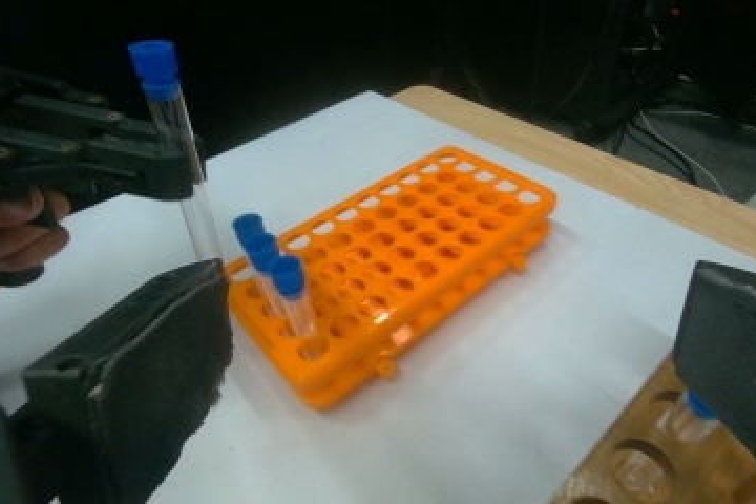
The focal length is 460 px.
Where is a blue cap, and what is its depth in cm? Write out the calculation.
Position in the image: (156, 68)
Edges: (138, 74), (177, 65)
Size in the image = sqrt((177 - 138)^2 + (74 - 65)^2) = 40 px
True size: about 1.5 cm
Distance from the camera = focal length * true size / size in the image = 460 * 1.5 / 40 = 17.2 cm
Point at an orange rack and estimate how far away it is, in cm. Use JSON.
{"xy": [412, 244], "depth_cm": 32.5}
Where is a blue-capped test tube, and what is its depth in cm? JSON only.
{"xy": [259, 242], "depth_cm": 23.5}
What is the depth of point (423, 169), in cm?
40.5
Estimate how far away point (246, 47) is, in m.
1.07
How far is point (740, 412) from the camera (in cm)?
7.2
